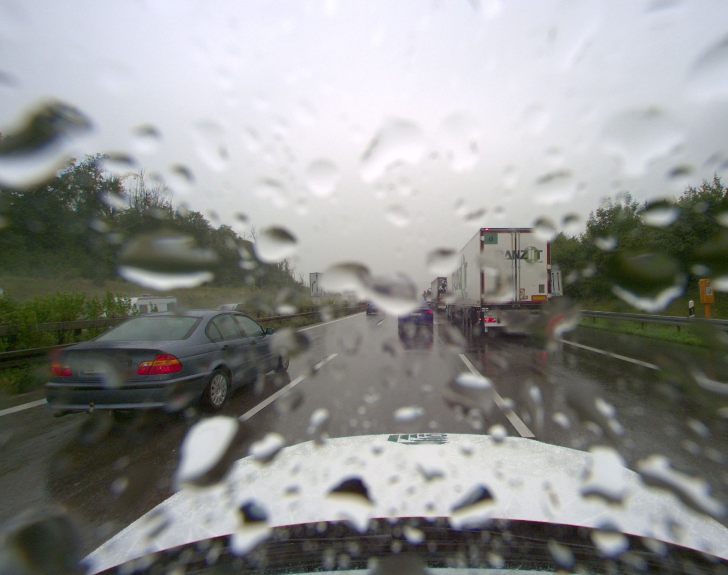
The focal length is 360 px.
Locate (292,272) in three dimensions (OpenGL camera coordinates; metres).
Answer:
(-5.67, 1.23, -31.65)

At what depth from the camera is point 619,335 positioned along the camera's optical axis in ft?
46.9

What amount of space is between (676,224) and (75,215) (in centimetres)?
8774

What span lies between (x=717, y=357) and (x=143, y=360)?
14066 millimetres

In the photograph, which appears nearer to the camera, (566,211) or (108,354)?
(108,354)

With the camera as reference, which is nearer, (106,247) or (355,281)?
(355,281)

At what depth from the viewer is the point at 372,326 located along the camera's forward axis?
36.3 m

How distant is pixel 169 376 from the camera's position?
4.37 metres

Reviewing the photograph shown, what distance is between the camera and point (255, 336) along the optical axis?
6.77 metres

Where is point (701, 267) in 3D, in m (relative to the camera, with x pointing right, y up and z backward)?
(15.19, 0.92, -14.43)

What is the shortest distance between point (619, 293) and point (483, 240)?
15.3m

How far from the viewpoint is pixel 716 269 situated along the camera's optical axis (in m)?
14.5

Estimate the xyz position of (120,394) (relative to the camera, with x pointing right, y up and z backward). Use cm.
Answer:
(-252, -112, -421)

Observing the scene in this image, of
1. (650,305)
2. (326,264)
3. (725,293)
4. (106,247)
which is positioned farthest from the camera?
(106,247)

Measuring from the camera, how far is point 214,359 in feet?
15.9

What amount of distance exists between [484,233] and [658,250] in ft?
34.7

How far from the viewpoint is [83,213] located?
7313cm

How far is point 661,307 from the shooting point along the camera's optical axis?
17073 millimetres

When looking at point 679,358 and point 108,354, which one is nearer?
point 108,354

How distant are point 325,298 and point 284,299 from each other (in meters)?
5.29

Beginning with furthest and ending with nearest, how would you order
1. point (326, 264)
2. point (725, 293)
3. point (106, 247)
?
1. point (106, 247)
2. point (326, 264)
3. point (725, 293)

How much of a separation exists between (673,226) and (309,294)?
2557 centimetres

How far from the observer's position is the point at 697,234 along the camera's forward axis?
17058 mm
